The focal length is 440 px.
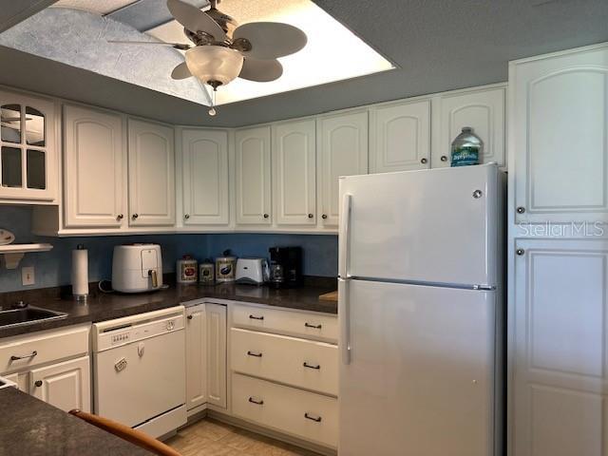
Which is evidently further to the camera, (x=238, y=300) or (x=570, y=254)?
(x=238, y=300)

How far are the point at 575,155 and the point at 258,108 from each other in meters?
1.76

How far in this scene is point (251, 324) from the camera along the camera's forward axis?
273 centimetres

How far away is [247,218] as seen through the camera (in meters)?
3.22

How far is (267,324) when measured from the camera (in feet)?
8.74

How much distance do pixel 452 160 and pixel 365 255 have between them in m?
0.70

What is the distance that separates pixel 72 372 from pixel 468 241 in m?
1.99

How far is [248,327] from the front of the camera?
2.76 m

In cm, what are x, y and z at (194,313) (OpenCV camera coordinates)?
(-71, 55, 284)

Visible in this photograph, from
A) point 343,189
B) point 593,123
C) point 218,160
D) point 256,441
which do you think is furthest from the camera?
point 218,160

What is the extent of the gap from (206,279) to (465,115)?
2.18 metres

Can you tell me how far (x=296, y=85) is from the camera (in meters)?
2.39

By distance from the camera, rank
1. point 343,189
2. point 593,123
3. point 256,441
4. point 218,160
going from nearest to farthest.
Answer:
point 593,123 < point 343,189 < point 256,441 < point 218,160

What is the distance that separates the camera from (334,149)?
109 inches

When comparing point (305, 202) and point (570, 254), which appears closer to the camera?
point (570, 254)

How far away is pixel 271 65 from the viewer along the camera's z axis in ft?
5.56

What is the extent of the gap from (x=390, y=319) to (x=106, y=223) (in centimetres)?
179

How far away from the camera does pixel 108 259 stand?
3037 mm

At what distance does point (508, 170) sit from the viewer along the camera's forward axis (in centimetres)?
196

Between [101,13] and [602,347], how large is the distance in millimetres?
2656

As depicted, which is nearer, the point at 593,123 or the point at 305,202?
the point at 593,123

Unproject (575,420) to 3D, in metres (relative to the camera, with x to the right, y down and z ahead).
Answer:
(1.12, 0.79, 1.81)

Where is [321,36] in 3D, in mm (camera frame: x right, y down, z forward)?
(92, -999, 2291)
